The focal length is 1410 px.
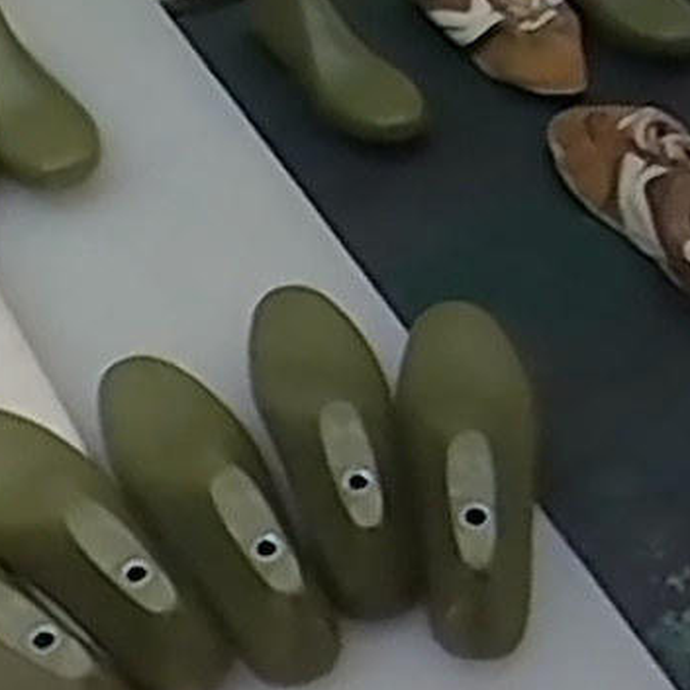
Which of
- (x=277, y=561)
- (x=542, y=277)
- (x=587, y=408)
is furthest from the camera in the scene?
(x=542, y=277)

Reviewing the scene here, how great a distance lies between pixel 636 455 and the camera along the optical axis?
36.31 inches

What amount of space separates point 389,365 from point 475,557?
0.732ft

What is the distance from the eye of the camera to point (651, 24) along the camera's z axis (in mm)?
1305

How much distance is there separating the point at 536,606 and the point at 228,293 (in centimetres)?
33.7

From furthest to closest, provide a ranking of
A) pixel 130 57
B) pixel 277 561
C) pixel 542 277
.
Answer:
pixel 130 57, pixel 542 277, pixel 277 561

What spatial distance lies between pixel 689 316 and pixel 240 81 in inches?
16.46

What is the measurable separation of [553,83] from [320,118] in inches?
8.26

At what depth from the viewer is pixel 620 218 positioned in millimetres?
1090

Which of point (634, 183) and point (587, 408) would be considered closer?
point (587, 408)

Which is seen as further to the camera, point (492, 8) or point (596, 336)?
point (492, 8)

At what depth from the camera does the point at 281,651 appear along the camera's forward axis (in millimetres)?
740

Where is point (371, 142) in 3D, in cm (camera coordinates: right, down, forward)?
(2.1, -16.6, 117.1)

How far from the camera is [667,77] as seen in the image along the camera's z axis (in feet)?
4.203

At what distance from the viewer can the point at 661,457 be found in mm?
923

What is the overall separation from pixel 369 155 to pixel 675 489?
0.406 m

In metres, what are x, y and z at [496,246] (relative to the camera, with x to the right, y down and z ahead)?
(0.114, -0.074, 1.073)

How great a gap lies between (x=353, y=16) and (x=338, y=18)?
7.2cm

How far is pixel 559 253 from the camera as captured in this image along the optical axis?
1.071 m

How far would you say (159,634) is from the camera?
0.743m

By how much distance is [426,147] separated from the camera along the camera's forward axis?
45.57 inches

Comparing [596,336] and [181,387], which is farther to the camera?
[596,336]

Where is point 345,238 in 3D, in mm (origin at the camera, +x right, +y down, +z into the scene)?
(0, -79, 1052)
